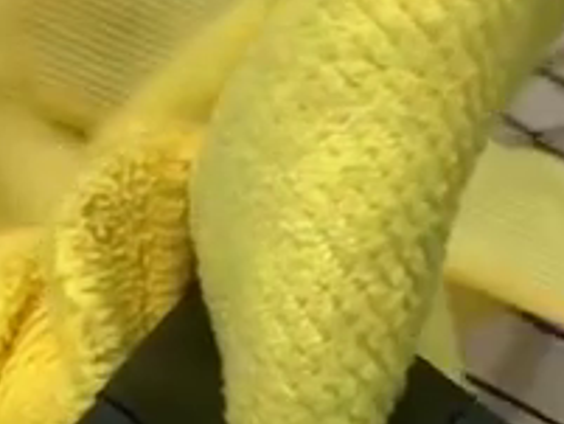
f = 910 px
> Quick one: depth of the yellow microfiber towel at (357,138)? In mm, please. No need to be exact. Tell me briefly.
Around 73 mm.
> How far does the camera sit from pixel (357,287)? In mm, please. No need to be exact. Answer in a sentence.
It's about 72 mm away.
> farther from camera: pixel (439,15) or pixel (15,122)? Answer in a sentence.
The more distant is pixel (15,122).
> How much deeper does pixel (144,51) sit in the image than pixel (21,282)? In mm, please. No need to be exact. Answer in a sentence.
Pixel (144,51) is farther by 41 mm.
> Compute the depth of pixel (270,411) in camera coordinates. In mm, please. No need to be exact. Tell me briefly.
Looks like 72 mm.
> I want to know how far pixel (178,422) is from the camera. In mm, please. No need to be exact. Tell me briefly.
Approximately 70 mm.
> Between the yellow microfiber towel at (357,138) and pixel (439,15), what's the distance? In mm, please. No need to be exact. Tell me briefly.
Best guess: 12 mm.
